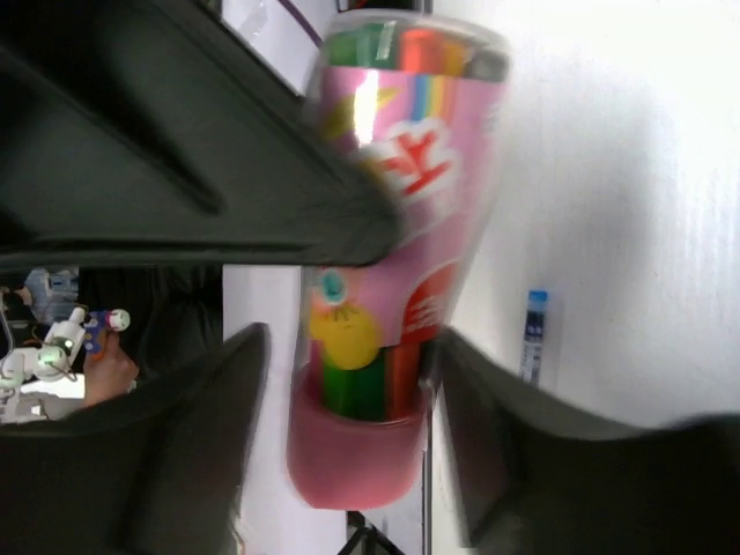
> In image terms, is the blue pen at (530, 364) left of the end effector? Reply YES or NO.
NO.
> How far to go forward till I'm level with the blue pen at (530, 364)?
Approximately 4.2 cm.
